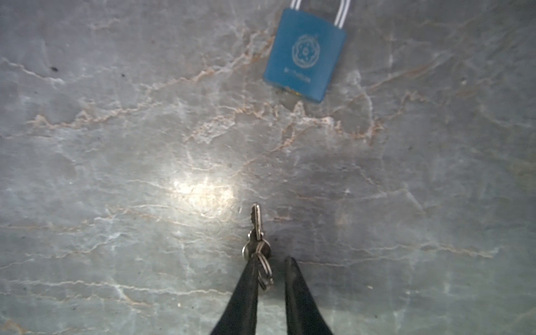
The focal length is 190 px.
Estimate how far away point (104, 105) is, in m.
0.088
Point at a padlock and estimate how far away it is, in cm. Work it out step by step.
Location: (310, 40)
Edges: (276, 33), (340, 53)
Apparent span = sqrt((340 - 276)^2 + (53 - 33)^2) = 67 px
Real span: about 2.4 cm
Depth = focal length * real span / apparent span = 190 * 2.4 / 67 = 6.8 cm
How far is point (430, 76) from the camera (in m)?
0.075
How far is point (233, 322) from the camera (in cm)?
6.0
